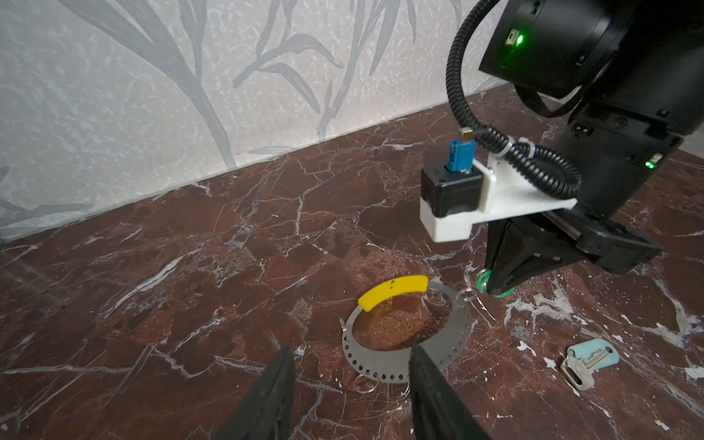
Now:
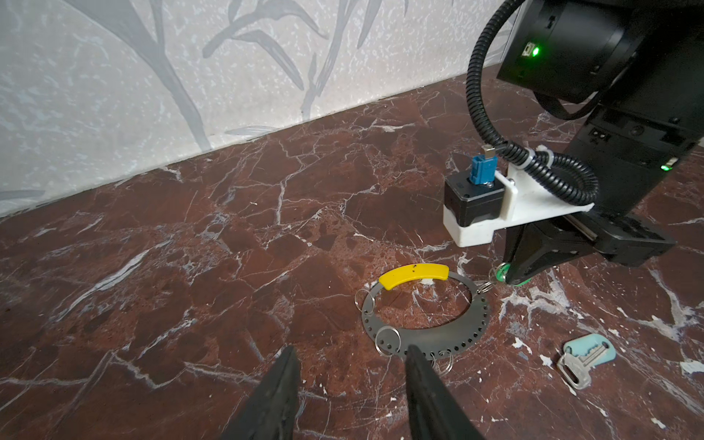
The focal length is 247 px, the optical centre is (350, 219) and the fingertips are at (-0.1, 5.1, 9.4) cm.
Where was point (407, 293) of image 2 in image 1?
[416, 298]
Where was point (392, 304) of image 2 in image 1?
[402, 308]
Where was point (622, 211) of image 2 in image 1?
[607, 211]
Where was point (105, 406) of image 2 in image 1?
[147, 391]
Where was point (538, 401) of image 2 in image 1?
[542, 400]
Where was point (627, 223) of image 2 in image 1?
[612, 225]
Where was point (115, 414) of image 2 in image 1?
[155, 399]
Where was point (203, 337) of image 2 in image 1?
[231, 334]
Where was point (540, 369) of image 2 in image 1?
[544, 371]
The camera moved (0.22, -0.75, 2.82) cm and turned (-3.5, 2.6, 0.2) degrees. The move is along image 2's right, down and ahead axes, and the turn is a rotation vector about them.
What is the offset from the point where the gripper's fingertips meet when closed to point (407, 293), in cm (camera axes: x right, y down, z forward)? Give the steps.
Match in image 1: (416, 298)
Lens distortion: small, but non-square pixels can throw off triangulation
Depth by eye ≈ 27.4 cm
Right of the camera ≈ 6.3 cm
Down from the camera ≈ 7.7 cm
Offset = (right, down, depth) − fingertips = (6.3, 7.7, 27.4) − (-0.1, 5.1, 9.4) = (6.4, 2.6, 18.0) cm
Between the fingers? no
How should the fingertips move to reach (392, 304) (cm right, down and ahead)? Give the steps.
Match in image 1: (402, 308)
Lens distortion: small
Corrected for the turn = (402, 308) rotated by (3.5, -2.6, -0.2) degrees = (390, 290)
Disparity in y = 290 − 304 = -14 px
Pixels from centre = 290 − 219 = 71 px
Depth = (focal length × move down − pixels from centre × move ahead) ÷ disparity = (247 × (-0.75) − 71 × 2.82) ÷ (-14) = (-185.25 − 200.22) ÷ (-14) = -385.47 ÷ (-14) = 27.5 cm
Right of the camera ≈ 4.7 cm
Down from the camera ≈ 8.9 cm
Offset = (right, down, depth) − fingertips = (4.7, 8.9, 27.5) − (-0.1, 5.1, 9.4) = (4.8, 3.8, 18.1) cm
Between the fingers? no
